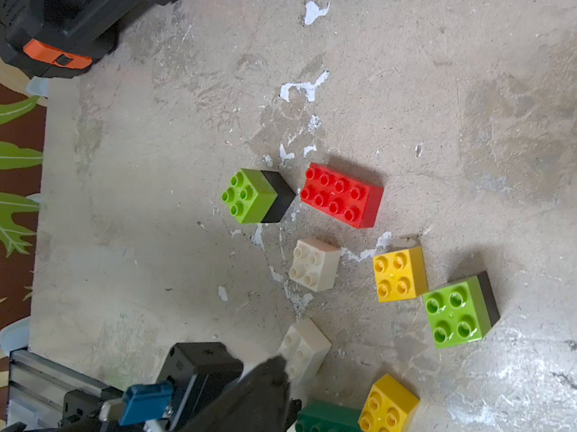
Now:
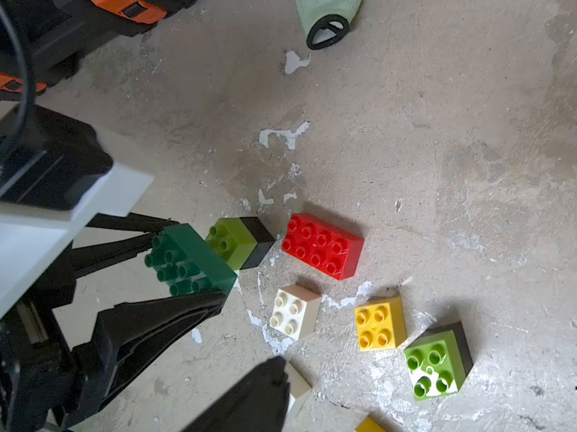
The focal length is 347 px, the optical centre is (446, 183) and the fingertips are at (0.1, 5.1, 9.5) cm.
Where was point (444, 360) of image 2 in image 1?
[467, 304]
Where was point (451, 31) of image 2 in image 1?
out of view
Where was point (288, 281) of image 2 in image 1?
[308, 236]
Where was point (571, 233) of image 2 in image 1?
out of view
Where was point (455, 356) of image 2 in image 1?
[479, 302]
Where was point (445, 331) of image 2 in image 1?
[468, 277]
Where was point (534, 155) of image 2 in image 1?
[567, 83]
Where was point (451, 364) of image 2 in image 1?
[475, 309]
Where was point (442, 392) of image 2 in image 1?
[465, 337]
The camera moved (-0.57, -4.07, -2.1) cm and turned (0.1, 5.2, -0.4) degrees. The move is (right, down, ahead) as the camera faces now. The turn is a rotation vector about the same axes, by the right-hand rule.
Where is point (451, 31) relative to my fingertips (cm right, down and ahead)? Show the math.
Match in image 1: out of view, so can't triangulate
Estimated depth ≈ 27.9 cm
Right of the camera ≈ 0.4 cm
Down from the camera ≈ -11.4 cm
From the fingertips = (right, down, depth) - fingertips = (0.4, -11.4, 27.9) - (0.1, 5.1, 9.5) = (0.3, -16.5, 18.4) cm
Between the fingers? no
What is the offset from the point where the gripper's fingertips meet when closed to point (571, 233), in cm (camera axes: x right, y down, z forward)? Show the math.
Match in image 1: out of view, so can't triangulate
Estimated depth ≈ 24.1 cm
Right of the camera ≈ 8.7 cm
Down from the camera ≈ 3.2 cm
From the fingertips = (right, down, depth) - fingertips = (8.7, 3.2, 24.1) - (0.1, 5.1, 9.5) = (8.6, -1.9, 14.6) cm
Between the fingers? no
